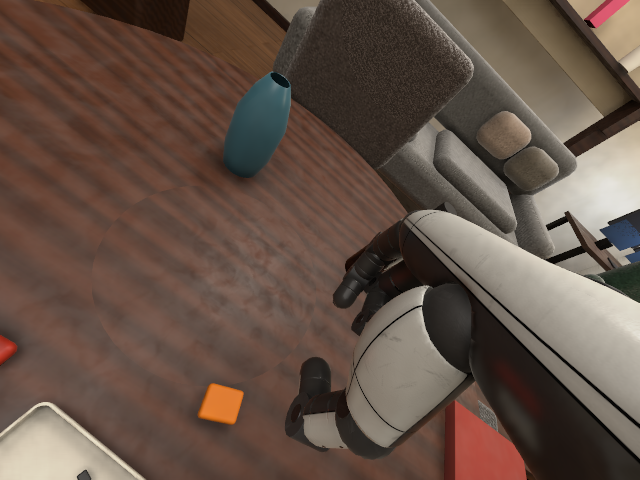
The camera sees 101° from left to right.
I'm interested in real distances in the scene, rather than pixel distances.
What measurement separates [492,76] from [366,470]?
2446mm

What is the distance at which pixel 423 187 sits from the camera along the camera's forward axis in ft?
6.08

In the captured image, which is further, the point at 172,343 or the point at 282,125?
the point at 282,125

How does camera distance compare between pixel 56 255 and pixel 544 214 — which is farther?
pixel 544 214

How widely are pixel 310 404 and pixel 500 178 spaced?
2744 mm

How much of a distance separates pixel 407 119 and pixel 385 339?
93.3 cm

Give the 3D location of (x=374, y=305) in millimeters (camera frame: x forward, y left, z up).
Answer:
(201, -42, -50)

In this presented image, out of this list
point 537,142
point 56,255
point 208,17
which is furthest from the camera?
point 208,17

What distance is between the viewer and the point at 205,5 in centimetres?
236.0

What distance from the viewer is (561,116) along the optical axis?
2728 millimetres

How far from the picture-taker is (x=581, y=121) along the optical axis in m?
2.70

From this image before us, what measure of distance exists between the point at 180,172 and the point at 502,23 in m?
3.37

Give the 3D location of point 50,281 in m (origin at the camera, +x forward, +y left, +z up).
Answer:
(0.327, 0.334, -0.051)

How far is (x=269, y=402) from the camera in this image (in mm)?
391

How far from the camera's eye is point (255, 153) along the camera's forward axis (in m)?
0.52

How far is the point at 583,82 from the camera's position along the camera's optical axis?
2259 mm

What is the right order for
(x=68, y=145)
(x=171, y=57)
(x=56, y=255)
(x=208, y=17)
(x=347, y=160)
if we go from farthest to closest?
(x=208, y=17)
(x=347, y=160)
(x=171, y=57)
(x=68, y=145)
(x=56, y=255)

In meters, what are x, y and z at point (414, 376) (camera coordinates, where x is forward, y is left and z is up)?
(0.094, -0.034, -0.049)

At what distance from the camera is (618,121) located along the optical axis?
2.18m

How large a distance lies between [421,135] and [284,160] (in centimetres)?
169.3

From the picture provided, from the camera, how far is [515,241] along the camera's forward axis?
1974 millimetres

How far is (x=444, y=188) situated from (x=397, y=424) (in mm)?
1956
